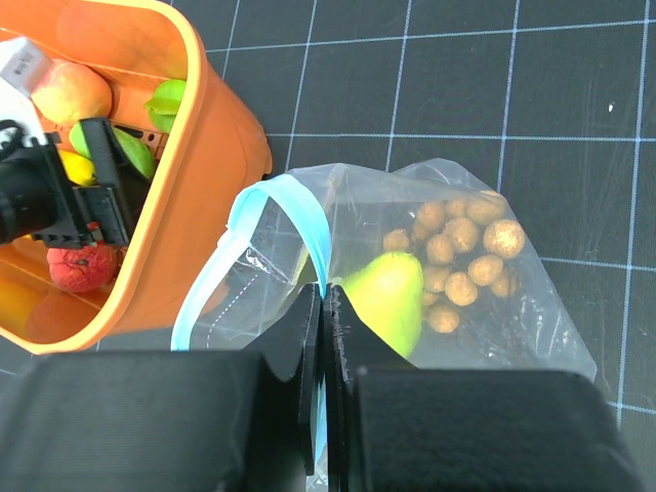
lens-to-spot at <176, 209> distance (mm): 290
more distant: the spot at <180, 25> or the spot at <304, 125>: spot at <304, 125>
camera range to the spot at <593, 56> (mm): 351
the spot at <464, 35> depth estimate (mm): 391
